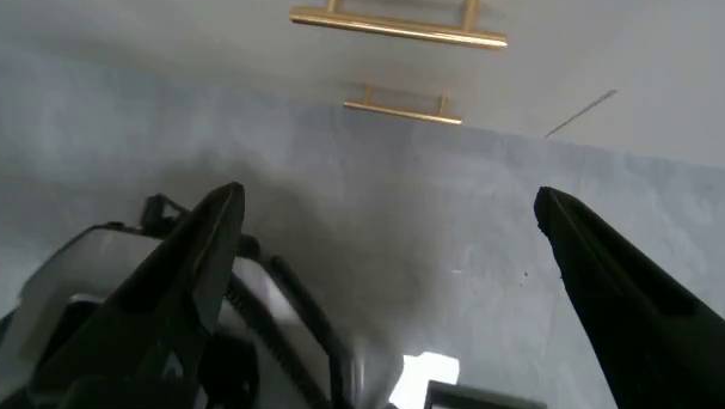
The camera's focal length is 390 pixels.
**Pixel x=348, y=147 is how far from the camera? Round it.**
62 centimetres

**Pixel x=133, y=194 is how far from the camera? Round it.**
69 centimetres

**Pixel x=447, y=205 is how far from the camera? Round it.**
60 centimetres

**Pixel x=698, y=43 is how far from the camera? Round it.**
24 centimetres

